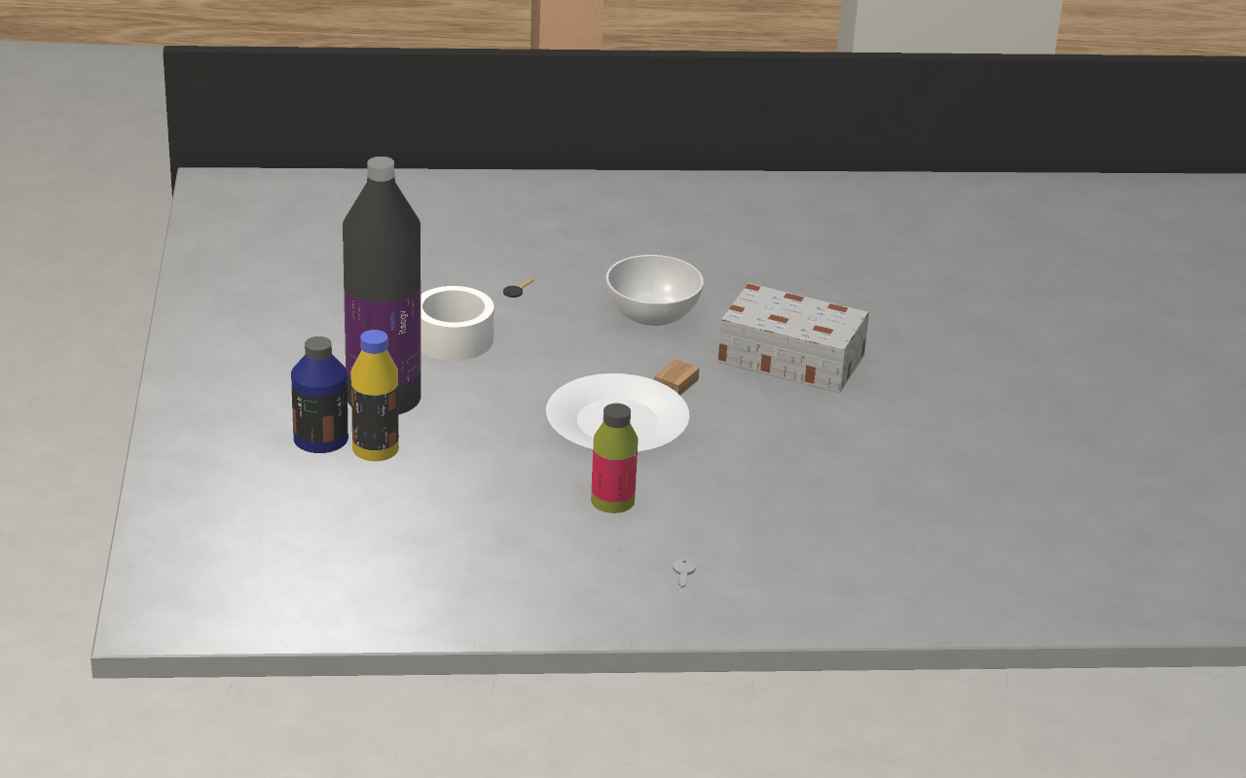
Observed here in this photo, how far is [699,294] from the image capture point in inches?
120.36

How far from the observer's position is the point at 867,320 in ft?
9.872

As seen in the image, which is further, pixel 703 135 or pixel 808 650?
pixel 703 135

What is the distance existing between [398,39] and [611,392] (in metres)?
2.707

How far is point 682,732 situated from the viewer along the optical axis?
360.9 centimetres

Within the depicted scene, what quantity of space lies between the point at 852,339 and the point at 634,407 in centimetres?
27.7

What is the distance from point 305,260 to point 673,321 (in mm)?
493

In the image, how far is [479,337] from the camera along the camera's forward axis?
117.58 inches

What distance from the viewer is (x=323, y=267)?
316.3 cm

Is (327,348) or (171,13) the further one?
(171,13)

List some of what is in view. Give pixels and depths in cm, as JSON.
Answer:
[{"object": "block", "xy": [678, 375], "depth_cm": 294.9}]

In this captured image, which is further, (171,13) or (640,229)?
(171,13)

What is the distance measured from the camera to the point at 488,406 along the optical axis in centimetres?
290.7

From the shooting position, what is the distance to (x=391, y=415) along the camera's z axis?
2780mm

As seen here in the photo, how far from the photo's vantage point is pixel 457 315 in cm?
305.5

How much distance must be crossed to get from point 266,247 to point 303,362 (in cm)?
46.7

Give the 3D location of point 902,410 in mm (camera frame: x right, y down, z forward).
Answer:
(333, 26, 2938)

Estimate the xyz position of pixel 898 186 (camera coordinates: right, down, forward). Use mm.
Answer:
(383, -281, 3418)
